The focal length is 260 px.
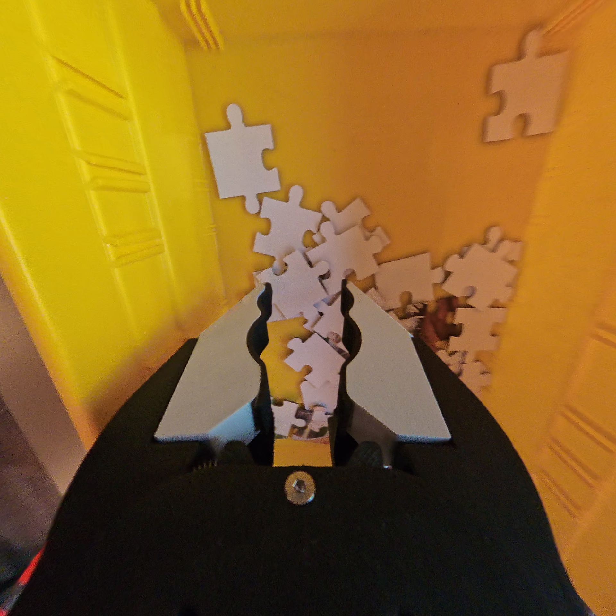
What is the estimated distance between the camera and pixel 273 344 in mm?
181

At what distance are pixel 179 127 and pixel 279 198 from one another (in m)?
0.055

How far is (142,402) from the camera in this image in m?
0.071

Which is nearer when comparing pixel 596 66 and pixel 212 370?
pixel 212 370

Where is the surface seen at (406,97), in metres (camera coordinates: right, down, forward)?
(0.049, -0.104, 0.128)

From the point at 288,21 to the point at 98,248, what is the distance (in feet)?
0.406

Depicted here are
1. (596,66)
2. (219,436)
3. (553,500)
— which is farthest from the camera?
(553,500)

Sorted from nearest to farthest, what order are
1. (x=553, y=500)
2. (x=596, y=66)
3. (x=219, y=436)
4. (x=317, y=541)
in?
(x=317, y=541) → (x=219, y=436) → (x=596, y=66) → (x=553, y=500)

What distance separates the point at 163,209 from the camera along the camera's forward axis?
0.108 m

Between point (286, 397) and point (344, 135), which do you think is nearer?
point (344, 135)

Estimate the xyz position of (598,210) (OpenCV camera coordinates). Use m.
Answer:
(0.131, -0.044, 0.117)

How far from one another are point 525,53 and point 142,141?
0.174 metres

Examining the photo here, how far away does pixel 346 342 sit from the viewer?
10.8cm

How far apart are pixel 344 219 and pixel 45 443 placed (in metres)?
0.303

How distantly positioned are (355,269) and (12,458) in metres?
1.936

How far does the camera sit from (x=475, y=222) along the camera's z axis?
0.149m

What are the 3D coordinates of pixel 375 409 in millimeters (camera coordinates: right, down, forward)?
(18, 27, 69)

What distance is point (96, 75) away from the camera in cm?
7.7

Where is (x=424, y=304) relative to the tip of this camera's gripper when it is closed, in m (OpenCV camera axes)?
(0.076, 0.012, 0.014)

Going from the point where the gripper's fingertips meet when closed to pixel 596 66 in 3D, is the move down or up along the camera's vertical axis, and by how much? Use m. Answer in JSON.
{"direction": "up", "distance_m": 0.092}

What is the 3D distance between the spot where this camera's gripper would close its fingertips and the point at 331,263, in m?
0.020

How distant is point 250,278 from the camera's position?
0.536ft

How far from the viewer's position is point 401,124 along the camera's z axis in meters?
0.132

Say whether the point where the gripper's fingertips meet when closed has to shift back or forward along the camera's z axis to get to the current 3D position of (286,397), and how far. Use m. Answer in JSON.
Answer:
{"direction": "forward", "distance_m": 0.045}

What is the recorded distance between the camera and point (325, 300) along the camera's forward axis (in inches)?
6.52
